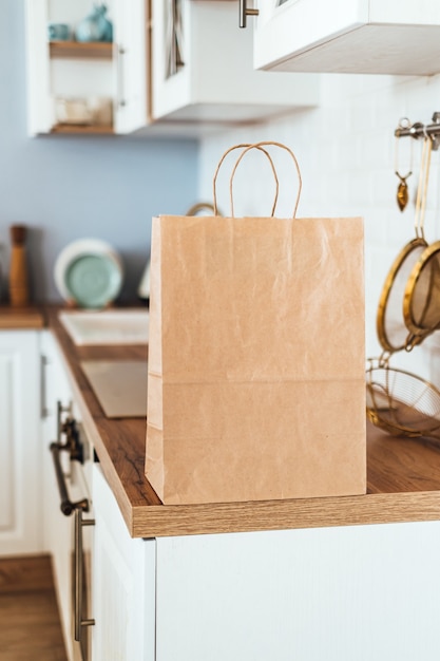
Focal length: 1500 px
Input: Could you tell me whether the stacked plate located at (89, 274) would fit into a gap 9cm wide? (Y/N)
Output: N.
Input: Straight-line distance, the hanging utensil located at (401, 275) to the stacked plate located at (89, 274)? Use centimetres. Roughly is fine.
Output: ~169cm.
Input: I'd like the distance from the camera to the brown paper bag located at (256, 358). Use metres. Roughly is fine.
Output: ~2.03m.
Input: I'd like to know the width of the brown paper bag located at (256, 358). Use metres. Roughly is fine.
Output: ~0.29m.
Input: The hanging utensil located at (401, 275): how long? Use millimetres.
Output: ~351mm.
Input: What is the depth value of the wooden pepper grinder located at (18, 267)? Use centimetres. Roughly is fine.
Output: ~397cm.
